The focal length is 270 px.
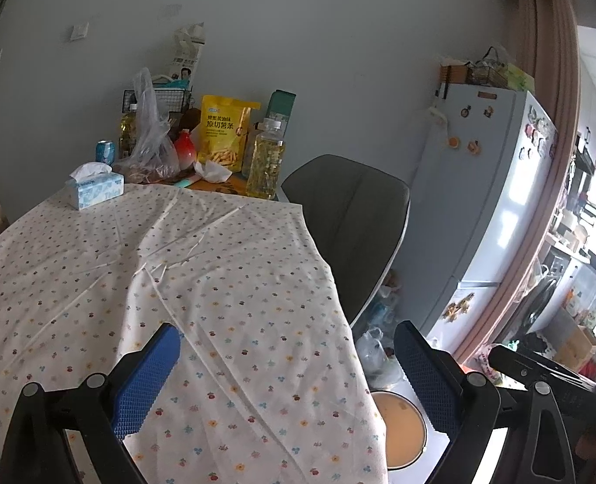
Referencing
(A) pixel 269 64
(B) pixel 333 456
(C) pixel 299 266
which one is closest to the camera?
(B) pixel 333 456

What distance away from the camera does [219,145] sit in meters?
0.872

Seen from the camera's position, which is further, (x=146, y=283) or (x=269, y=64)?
(x=269, y=64)

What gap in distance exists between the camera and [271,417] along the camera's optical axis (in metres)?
0.223

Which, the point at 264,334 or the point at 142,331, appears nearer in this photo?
the point at 142,331

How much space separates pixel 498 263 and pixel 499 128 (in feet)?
2.031

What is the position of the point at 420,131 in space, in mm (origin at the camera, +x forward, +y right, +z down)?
(1192, 632, -564)

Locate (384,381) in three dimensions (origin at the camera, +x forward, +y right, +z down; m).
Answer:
(1.040, 0.393, 0.614)

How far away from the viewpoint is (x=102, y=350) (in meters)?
0.221

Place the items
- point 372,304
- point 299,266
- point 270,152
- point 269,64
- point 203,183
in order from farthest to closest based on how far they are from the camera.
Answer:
point 372,304
point 269,64
point 203,183
point 270,152
point 299,266

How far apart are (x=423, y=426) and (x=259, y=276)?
60.0cm

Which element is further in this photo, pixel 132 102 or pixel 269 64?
pixel 269 64

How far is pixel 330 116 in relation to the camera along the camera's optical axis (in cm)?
110.0

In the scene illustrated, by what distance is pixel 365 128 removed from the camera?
115.1 centimetres

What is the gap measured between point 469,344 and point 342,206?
115.6cm

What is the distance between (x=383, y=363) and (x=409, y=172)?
0.940 meters

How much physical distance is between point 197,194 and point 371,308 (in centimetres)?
92.8

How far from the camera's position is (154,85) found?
2.643ft

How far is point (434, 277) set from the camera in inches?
44.27

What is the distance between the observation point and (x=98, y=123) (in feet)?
2.892

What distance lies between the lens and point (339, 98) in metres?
1.065

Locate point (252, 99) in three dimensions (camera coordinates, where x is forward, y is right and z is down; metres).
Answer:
(1.007, -0.182, -0.598)

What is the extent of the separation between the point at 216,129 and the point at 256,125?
16.0 cm
